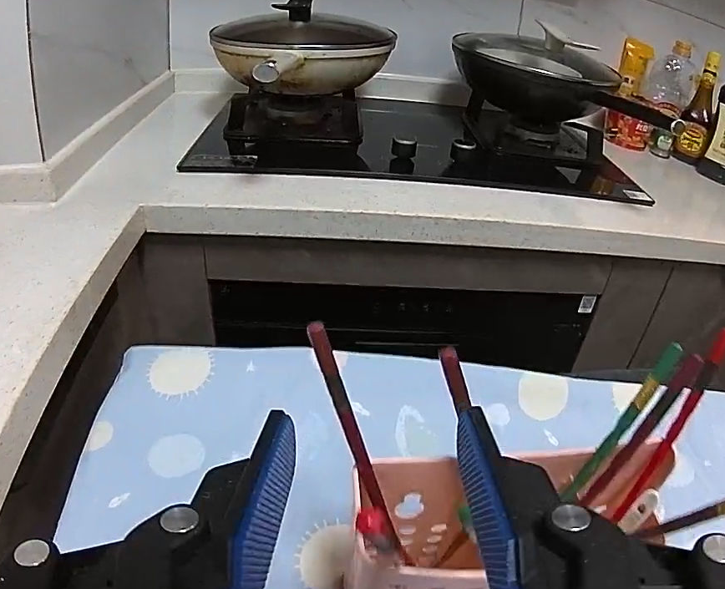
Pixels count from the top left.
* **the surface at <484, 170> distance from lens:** 775mm
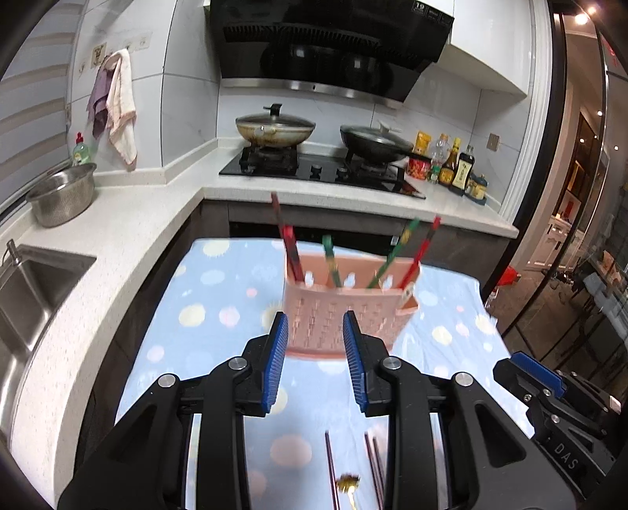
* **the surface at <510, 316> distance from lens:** 1527mm
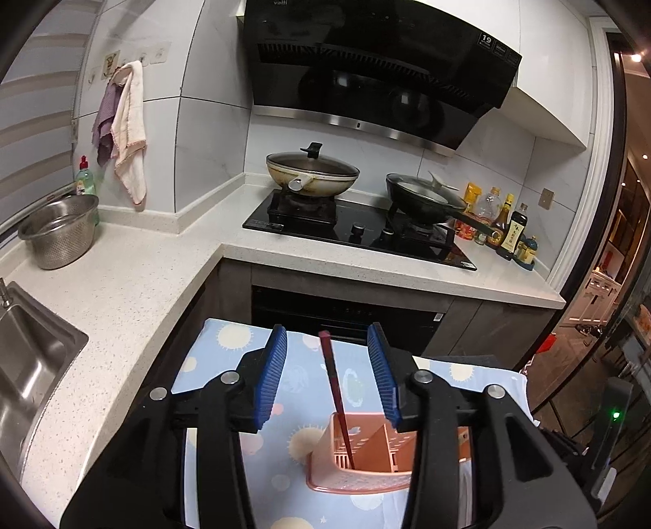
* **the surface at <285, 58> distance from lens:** 647mm
